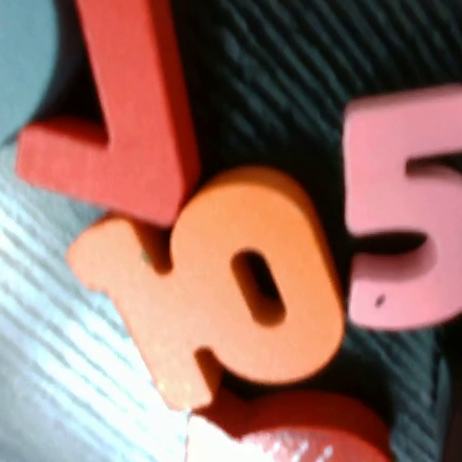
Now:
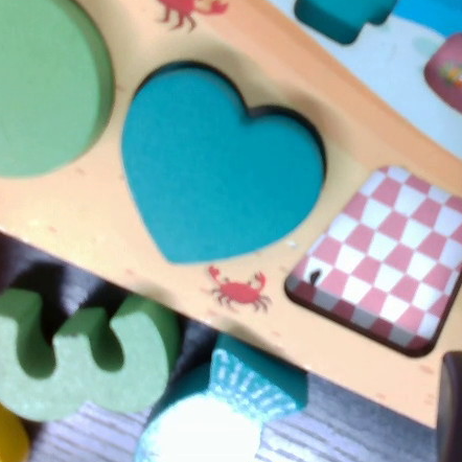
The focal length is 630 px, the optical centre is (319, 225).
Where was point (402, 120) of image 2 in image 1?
out of view
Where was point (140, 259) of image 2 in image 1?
out of view
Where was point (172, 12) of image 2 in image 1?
out of view
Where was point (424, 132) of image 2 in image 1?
out of view
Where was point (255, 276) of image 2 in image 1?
out of view
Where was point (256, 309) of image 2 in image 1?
out of view
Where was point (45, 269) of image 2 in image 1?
out of view
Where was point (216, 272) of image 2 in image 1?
out of view
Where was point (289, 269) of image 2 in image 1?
out of view
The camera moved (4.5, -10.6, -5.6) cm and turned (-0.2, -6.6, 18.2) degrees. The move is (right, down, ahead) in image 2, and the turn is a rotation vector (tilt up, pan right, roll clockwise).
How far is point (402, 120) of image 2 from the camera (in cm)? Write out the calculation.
In image 1: out of view, so can't triangulate
Depth ≈ 11.7 cm
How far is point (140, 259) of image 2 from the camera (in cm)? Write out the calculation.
In image 1: out of view, so can't triangulate
Depth ≈ 12.7 cm
